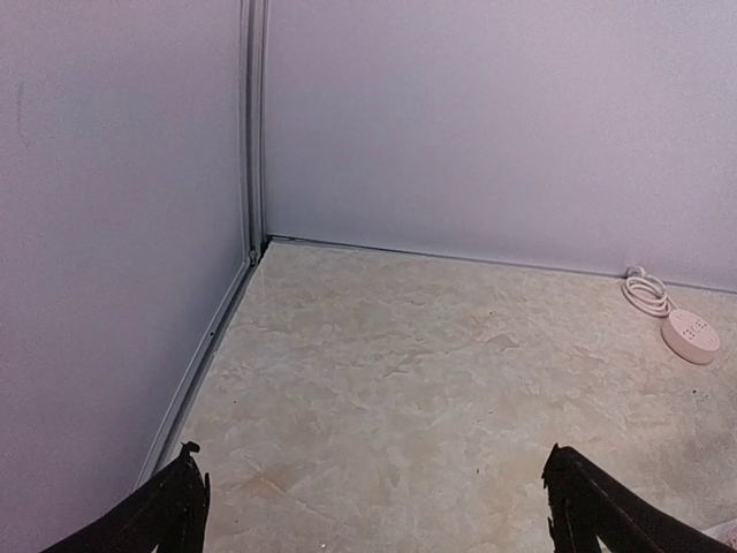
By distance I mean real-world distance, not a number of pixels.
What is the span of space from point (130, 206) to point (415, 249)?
46.8 cm

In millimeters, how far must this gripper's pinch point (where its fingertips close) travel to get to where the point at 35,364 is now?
227

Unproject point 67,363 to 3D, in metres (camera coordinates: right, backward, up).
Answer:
(-0.206, -0.220, -0.059)

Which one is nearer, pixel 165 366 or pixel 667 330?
pixel 165 366

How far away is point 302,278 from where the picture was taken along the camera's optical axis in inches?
21.91

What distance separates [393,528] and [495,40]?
23.25 inches

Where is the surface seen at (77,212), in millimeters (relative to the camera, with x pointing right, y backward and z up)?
(-198, -225, 44)

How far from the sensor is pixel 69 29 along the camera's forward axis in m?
0.173

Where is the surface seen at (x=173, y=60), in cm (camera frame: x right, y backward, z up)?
(-18.7, -31.8, 20.6)

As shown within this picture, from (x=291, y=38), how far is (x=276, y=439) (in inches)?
19.96

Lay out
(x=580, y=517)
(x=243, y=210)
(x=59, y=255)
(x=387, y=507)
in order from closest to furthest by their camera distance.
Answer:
1. (x=580, y=517)
2. (x=59, y=255)
3. (x=387, y=507)
4. (x=243, y=210)

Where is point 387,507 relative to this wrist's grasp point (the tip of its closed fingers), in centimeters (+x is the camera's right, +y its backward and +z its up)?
(1.3, -19.7, -13.4)

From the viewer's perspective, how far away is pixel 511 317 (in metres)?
0.521

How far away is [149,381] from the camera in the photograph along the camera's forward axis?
0.338m

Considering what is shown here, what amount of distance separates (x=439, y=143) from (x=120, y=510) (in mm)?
588

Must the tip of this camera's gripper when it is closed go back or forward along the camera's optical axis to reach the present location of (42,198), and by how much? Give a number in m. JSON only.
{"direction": "forward", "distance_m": 0.093}

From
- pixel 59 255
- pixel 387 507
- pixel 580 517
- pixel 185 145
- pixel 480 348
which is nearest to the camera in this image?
pixel 580 517

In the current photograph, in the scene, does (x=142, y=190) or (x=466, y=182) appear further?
(x=466, y=182)

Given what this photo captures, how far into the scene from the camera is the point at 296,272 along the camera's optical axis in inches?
22.29

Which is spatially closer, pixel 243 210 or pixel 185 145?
pixel 185 145

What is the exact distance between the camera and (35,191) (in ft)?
0.590

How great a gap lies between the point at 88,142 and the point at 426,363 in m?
0.384

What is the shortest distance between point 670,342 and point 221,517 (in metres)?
0.608

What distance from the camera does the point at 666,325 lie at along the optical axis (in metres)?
0.501

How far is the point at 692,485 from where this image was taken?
0.957 feet

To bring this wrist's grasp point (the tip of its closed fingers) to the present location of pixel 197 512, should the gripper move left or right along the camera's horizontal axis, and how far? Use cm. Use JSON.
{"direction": "left", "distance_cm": 4.6}

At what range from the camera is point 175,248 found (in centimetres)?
38.8
